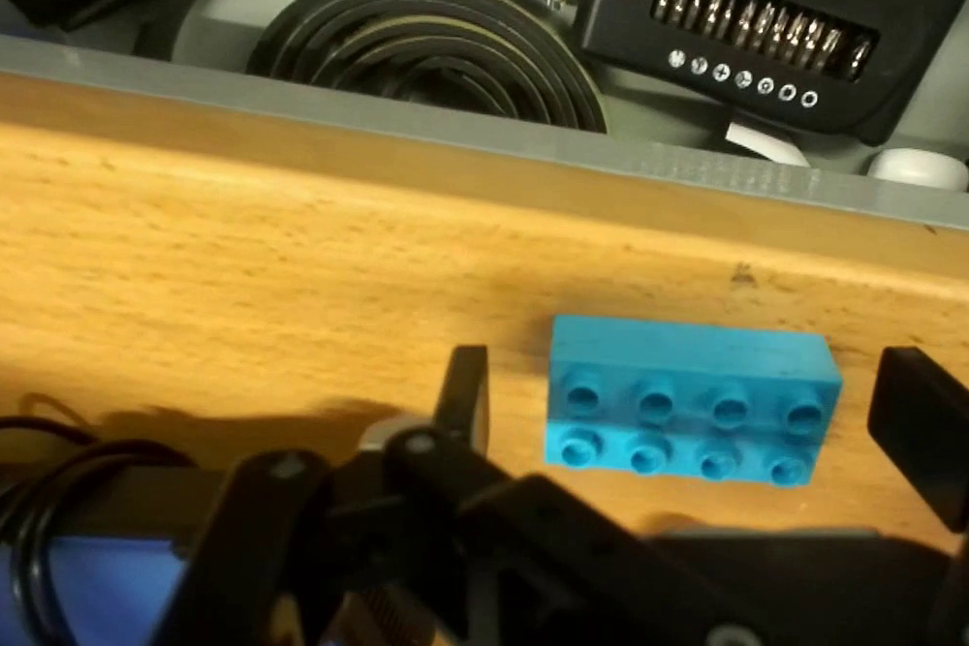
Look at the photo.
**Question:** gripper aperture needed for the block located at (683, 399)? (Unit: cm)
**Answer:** 3.7 centimeters

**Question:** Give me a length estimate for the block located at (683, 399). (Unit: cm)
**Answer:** 6.6 centimeters

